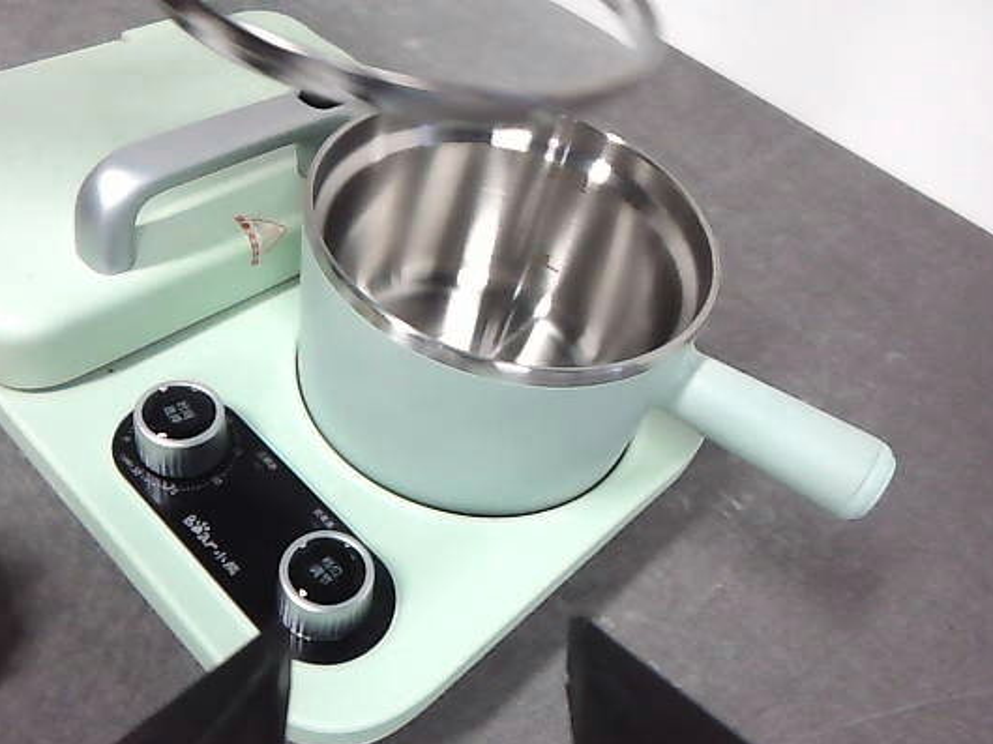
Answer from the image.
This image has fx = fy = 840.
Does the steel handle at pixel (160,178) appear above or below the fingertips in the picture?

Above

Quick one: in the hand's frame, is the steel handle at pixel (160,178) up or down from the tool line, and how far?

Up: 51 millimetres

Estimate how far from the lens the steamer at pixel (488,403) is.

280 millimetres

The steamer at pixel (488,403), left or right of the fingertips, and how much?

Right: 20 millimetres

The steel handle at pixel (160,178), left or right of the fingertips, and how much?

Left: 101 millimetres

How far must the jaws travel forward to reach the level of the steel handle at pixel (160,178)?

229 millimetres

